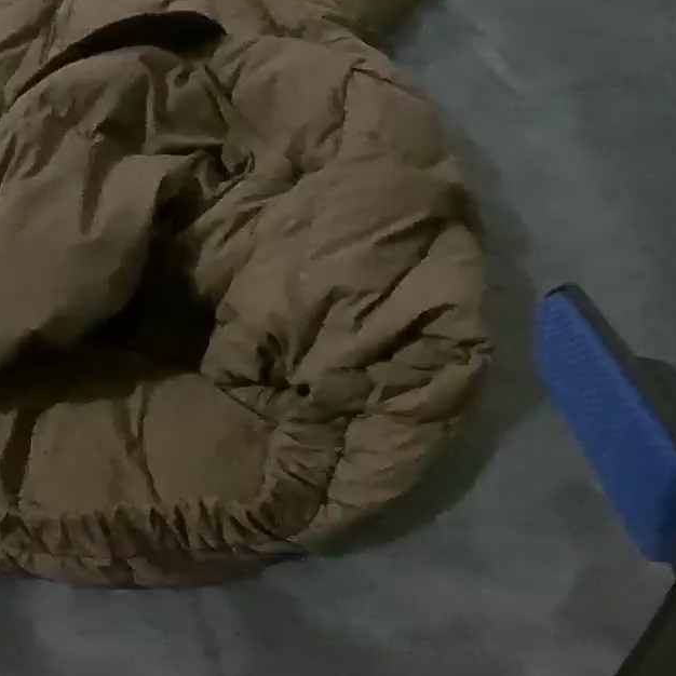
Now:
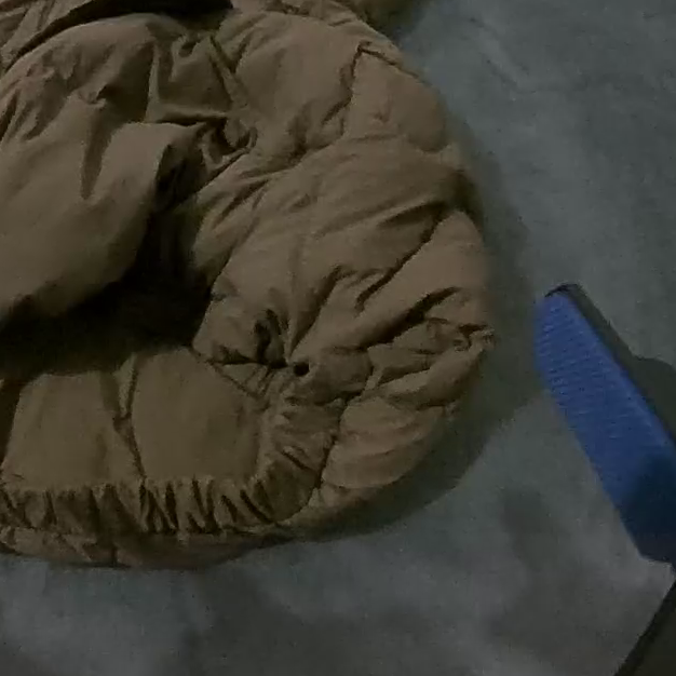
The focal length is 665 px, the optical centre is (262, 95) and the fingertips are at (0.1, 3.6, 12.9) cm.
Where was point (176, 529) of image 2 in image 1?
[189, 549]
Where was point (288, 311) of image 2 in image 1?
[287, 333]
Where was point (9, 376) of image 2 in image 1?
[22, 408]
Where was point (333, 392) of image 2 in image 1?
[334, 411]
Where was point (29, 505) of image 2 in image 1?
[45, 531]
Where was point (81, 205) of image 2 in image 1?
[81, 239]
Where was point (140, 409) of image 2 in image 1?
[152, 434]
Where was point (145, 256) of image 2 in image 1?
[149, 285]
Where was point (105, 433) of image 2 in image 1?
[118, 458]
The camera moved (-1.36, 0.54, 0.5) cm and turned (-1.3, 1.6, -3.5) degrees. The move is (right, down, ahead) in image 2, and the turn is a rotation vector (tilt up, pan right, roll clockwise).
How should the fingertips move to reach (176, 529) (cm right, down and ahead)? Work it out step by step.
Same point in image 1: (189, 549)
Lens distortion: too large to triangulate
Depth ≈ 22.2 cm
Right of the camera ≈ -3.4 cm
Down from the camera ≈ 17.3 cm
Offset = (right, down, depth) − fingertips = (-3.4, 17.3, 22.2) − (0.1, 3.6, 12.9) = (-3.5, 13.7, 9.3) cm
Between the fingers? no
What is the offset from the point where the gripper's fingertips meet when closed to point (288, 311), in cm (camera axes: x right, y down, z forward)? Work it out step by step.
Same point in image 1: (287, 333)
Lens distortion: small
Without the rotation = (287, 333) rotated by (1.3, -1.6, 3.5) degrees = (254, 317)
Parallax in x = 254 − 288 = -34 px
Pixels from centre = 254 − 262 = -8 px
Depth = (focal length × move right − pixels from centre × move ahead) ÷ parallax = (665 × (-1.36) − (-8) × 0.5) ÷ (-34) = (-904.4 − (-4)) ÷ (-34) = -900.4 ÷ (-34) = 26.5 cm
Right of the camera ≈ 1.1 cm
Down from the camera ≈ 8.9 cm
Offset = (right, down, depth) − fingertips = (1.1, 8.9, 26.5) − (0.1, 3.6, 12.9) = (1.0, 5.3, 13.6) cm
Between the fingers? no
